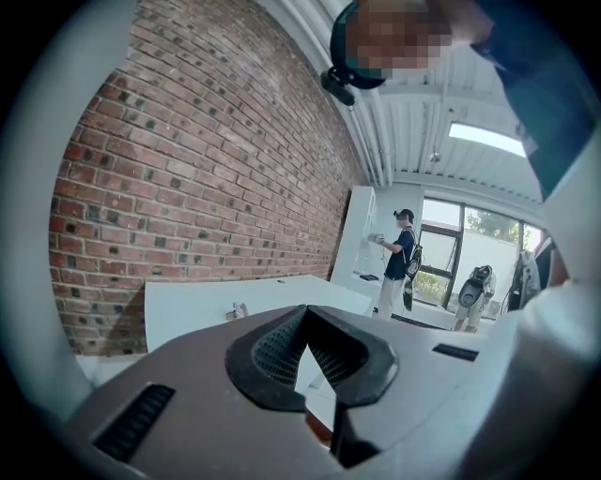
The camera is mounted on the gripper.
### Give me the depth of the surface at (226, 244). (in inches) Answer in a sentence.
The range from the camera to the surface at (226, 244) is 25.5in.

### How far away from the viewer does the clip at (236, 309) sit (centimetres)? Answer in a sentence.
Seen from the camera, the clip at (236, 309) lies at a depth of 40.5cm.

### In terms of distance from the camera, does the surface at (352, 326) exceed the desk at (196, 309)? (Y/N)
N

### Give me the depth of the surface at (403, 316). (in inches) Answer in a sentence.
The distance from the camera to the surface at (403, 316) is 88.4in.

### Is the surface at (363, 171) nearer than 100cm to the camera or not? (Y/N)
N

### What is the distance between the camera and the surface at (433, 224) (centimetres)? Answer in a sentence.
The surface at (433, 224) has a depth from the camera of 229.4cm.

